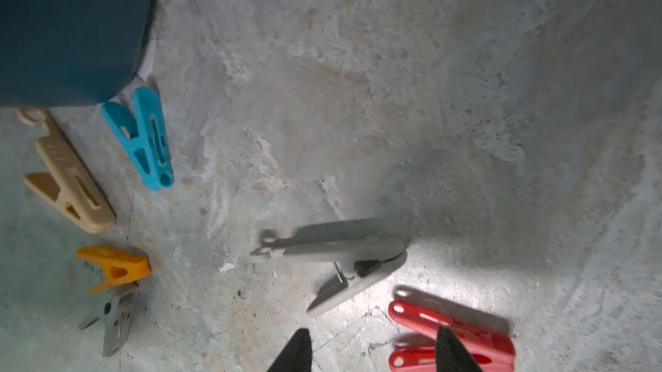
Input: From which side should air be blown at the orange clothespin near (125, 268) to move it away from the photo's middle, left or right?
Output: right
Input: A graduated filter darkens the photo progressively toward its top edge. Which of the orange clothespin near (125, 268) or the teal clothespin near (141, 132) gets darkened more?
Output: the teal clothespin
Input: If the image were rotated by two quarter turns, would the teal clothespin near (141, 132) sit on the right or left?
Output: right
